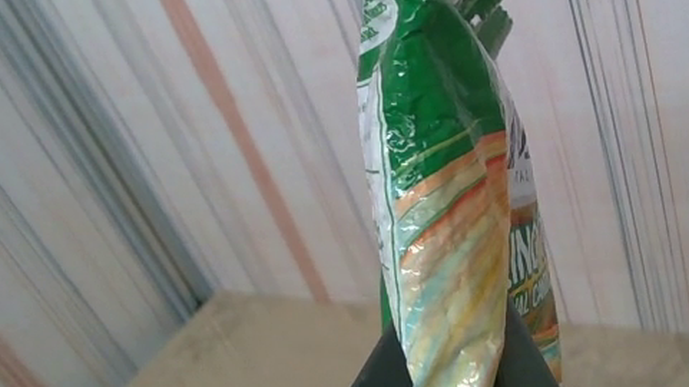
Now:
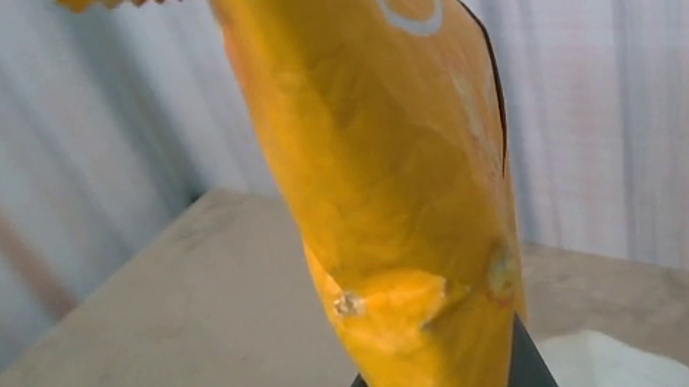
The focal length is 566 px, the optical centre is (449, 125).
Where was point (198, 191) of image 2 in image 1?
[204, 295]
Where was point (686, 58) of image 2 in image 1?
[662, 119]
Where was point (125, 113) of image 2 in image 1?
[128, 224]
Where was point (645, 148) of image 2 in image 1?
[637, 211]
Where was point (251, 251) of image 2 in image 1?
[258, 354]
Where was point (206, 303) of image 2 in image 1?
out of view
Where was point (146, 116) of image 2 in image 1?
[150, 225]
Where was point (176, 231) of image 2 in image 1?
[182, 339]
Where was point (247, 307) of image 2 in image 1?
out of view
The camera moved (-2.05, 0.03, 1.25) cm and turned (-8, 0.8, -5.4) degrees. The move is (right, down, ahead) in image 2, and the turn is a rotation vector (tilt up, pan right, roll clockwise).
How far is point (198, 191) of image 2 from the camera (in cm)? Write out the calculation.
In image 1: (204, 295)
Lens distortion: small
Corrected for the turn = (204, 295) rotated by (8, -0.8, 5.4) degrees = (191, 189)
Disparity in x = 191 - 198 = -7 px, too small to triangulate
Estimated depth ≈ 102.3 cm
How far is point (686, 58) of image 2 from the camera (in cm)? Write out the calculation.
In image 1: (662, 119)
Lens distortion: small
Corrected for the turn = (662, 119) rotated by (8, -0.8, 5.4) degrees = (658, 60)
Disparity in x = 658 - 686 = -28 px
Pixels from centre = 658 - 449 = 209 px
Depth = (focal length · move right - pixels from centre · move ahead) / disparity = (566 · (-2.05) - 209 · 1.25) / (-28) = (-1160.3 - 261.25) / (-28) = -1421.55 / (-28) = 50.8 cm
